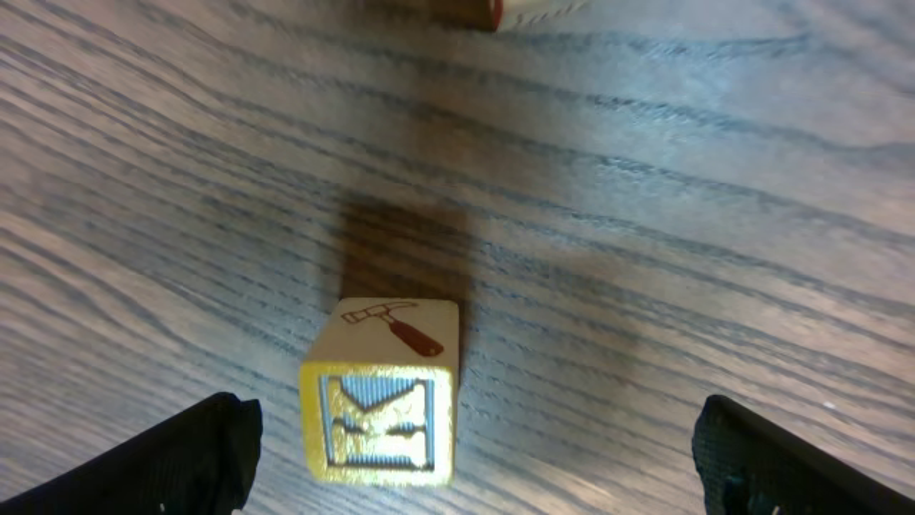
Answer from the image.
What width must the gripper clear to close on the yellow cube near (379, 366)?
3 cm.

